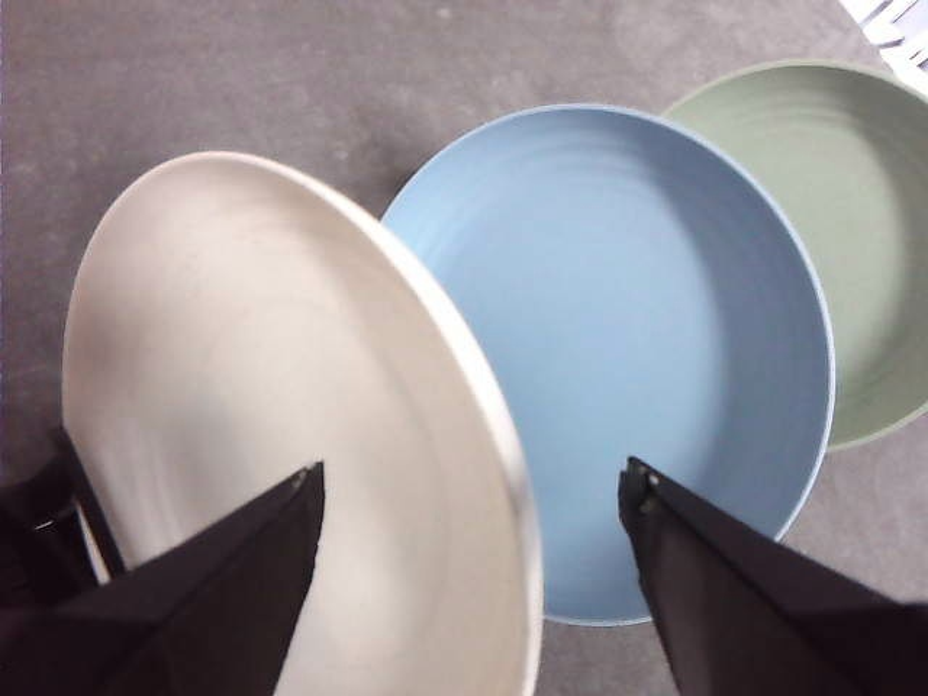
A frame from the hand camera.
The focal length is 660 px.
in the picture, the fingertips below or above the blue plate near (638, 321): below
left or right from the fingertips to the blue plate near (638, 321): right
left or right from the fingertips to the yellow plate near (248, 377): left
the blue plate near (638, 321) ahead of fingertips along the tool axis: 13.1 cm
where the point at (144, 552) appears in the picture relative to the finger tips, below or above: below
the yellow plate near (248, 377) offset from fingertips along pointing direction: 8.1 cm
